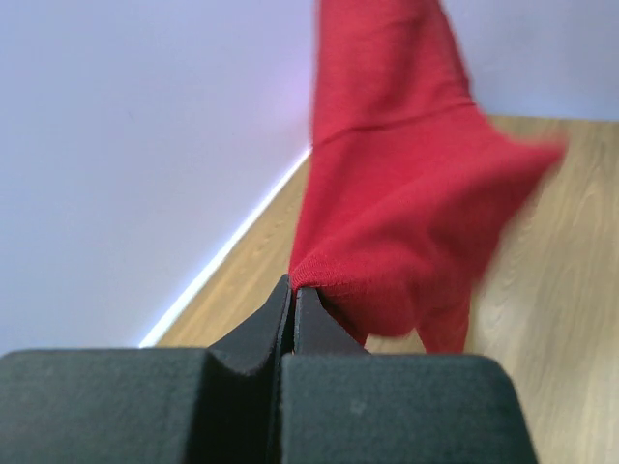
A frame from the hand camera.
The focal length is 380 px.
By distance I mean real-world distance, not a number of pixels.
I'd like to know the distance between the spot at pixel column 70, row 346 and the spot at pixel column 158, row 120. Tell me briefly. Around 0.405 meters, point to point.
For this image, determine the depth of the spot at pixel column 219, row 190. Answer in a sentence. Its depth is about 0.782 meters.
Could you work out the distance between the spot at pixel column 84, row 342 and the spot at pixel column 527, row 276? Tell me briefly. About 0.725 meters.
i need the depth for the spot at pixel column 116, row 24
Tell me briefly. Estimated at 0.551 meters.
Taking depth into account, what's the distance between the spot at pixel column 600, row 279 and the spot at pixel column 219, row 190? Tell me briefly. Somewhere around 0.668 meters.
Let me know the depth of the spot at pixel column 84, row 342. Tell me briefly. Close to 0.639 meters.
